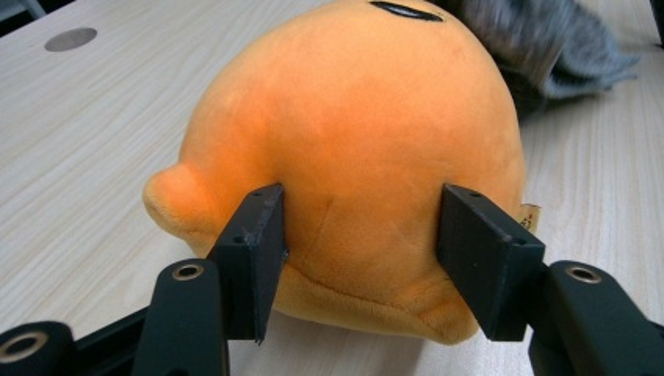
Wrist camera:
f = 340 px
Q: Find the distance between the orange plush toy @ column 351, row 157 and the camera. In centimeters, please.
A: 9.0 centimetres
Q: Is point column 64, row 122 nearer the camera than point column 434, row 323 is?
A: nope
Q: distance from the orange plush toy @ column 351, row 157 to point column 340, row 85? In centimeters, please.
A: 2.0 centimetres
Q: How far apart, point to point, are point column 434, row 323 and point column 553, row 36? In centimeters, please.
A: 16.2 centimetres
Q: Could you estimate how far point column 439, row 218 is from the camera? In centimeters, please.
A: 9.6 centimetres
